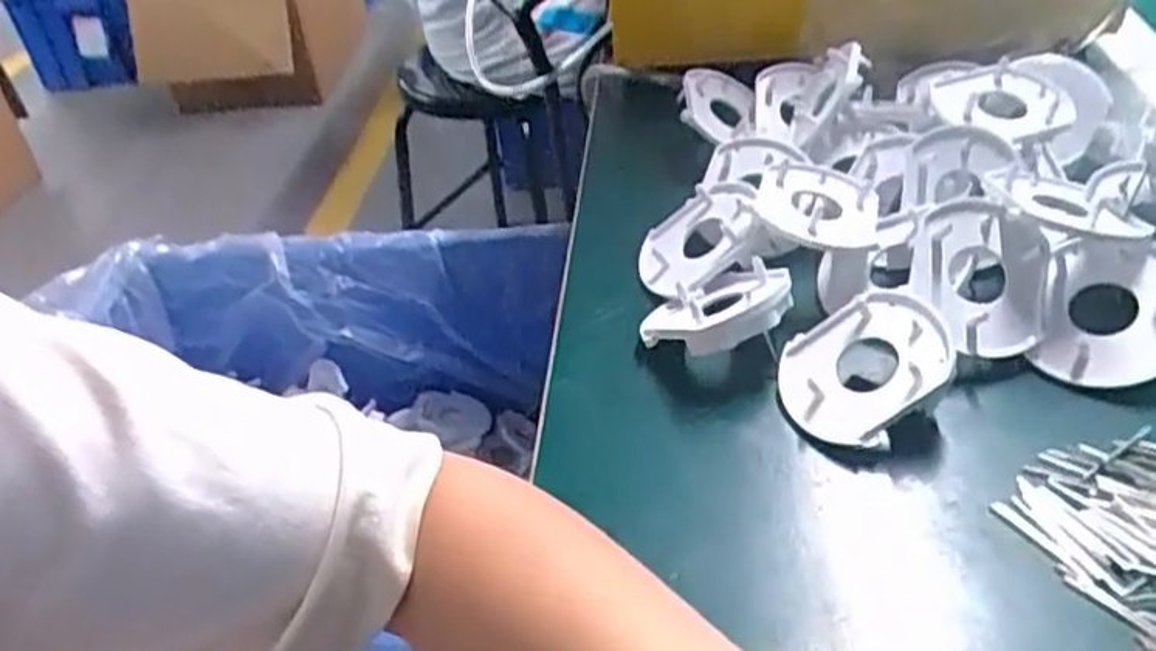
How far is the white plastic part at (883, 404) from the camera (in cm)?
37.3
